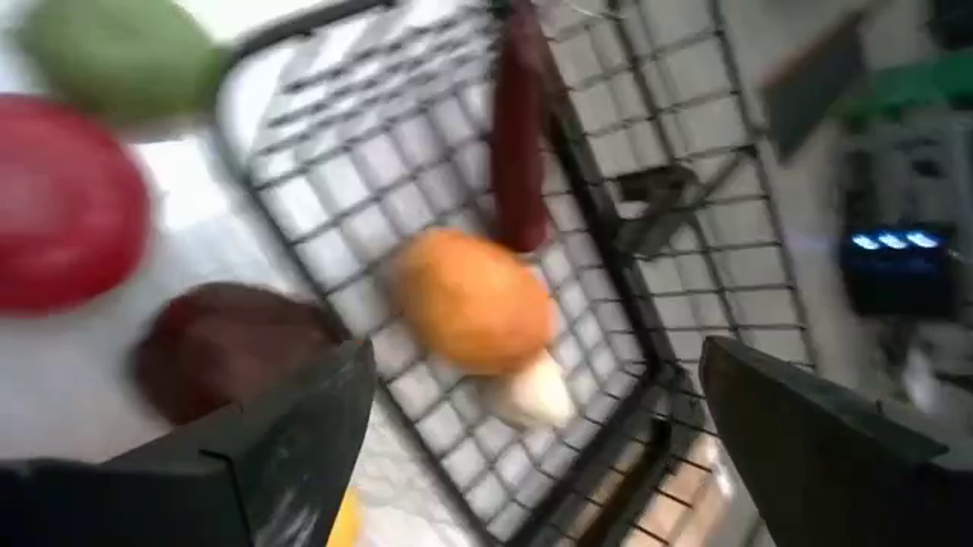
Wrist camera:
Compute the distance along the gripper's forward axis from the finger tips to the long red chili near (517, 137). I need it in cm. 17.5
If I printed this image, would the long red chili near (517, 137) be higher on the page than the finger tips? yes
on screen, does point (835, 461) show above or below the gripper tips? below
